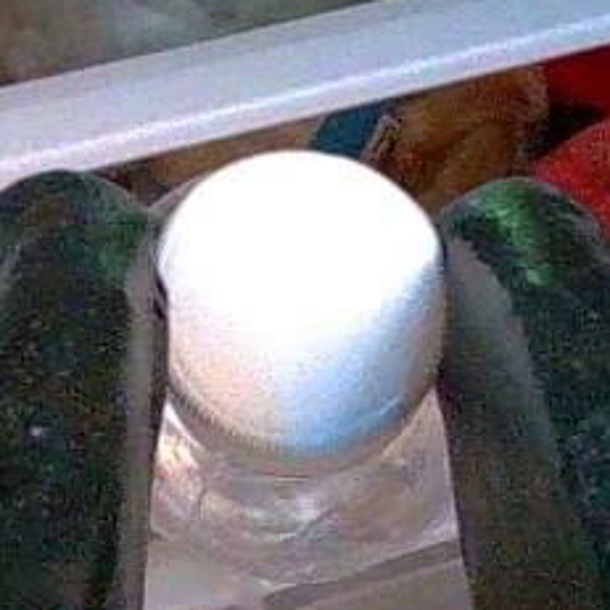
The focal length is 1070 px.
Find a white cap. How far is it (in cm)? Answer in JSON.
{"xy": [297, 260], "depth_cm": 9.2}
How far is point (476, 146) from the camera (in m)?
0.38
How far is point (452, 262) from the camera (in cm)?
9.1
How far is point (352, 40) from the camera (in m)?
0.23
